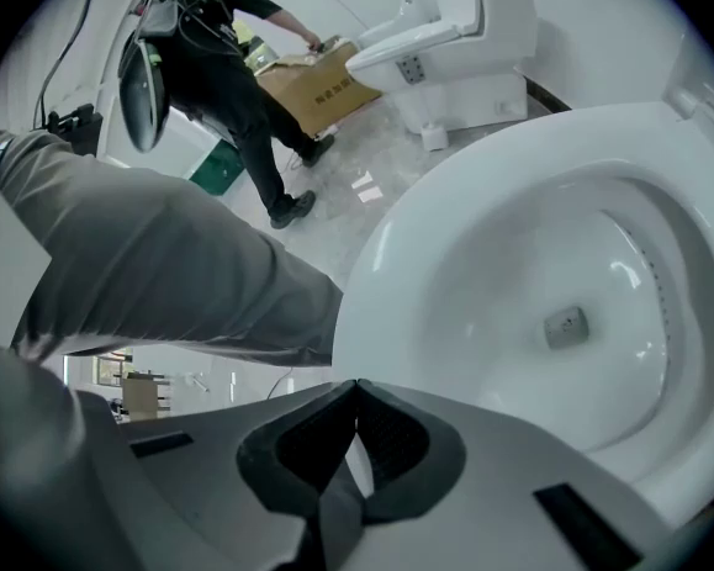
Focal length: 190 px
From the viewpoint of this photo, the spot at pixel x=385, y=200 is 71.6cm away.
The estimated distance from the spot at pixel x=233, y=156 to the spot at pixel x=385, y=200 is 233.5cm.
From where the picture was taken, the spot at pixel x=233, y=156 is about 179.5cm away.
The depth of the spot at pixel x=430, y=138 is 62.1cm.
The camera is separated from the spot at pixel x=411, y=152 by 72.4cm.
